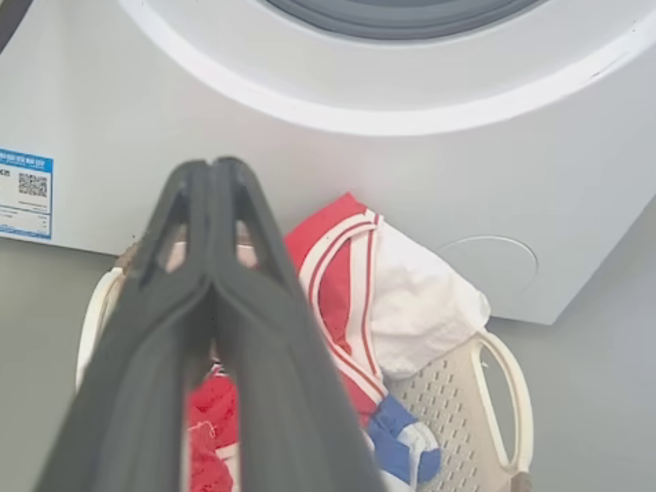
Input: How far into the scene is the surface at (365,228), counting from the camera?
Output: 22.5in
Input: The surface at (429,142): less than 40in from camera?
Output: Yes
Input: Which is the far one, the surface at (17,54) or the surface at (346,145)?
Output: The surface at (346,145)
